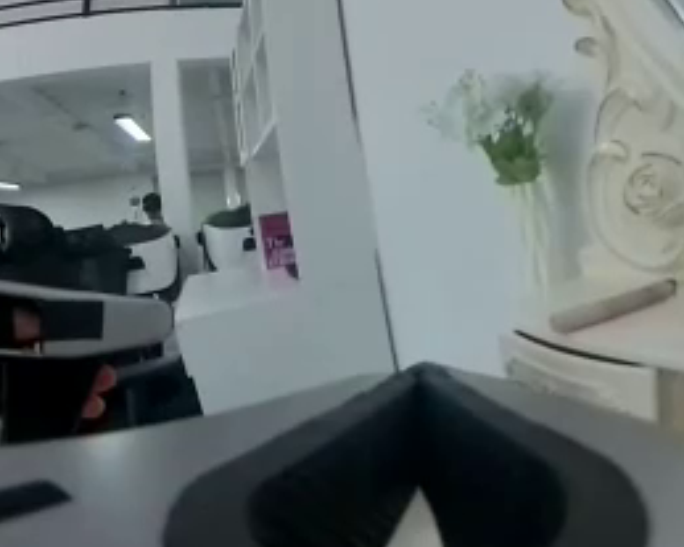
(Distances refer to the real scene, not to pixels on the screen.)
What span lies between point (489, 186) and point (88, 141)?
15.347ft

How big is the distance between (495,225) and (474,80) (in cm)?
28.5

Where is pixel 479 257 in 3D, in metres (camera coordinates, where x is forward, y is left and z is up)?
(0.687, -0.243, 0.022)

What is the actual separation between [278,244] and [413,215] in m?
1.01

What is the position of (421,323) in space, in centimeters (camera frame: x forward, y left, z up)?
(102.1, -19.8, -13.1)

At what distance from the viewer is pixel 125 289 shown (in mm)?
2191

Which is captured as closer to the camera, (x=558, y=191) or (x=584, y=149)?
(x=584, y=149)

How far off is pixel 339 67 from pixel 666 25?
109.3 centimetres

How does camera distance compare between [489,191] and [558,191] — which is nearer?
[558,191]

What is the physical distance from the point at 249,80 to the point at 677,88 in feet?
5.33

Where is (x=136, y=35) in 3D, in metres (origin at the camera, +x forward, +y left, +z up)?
(2.825, 1.807, 1.840)

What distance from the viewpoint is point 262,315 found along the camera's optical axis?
1.17 metres

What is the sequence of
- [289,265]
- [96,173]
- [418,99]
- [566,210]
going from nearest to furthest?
[566,210]
[418,99]
[289,265]
[96,173]

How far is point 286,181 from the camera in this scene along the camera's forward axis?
1155mm

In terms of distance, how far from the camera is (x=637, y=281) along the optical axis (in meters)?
0.33

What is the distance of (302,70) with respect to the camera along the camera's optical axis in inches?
44.53

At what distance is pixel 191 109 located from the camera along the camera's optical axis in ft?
11.47

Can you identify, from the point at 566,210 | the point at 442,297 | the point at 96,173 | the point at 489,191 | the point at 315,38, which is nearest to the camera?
the point at 566,210

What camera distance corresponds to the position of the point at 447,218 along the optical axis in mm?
765

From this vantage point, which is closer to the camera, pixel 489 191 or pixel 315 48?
pixel 489 191

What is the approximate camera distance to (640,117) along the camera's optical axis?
27.7 cm

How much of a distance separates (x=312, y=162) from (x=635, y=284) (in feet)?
3.23

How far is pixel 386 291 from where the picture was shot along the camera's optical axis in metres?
1.24
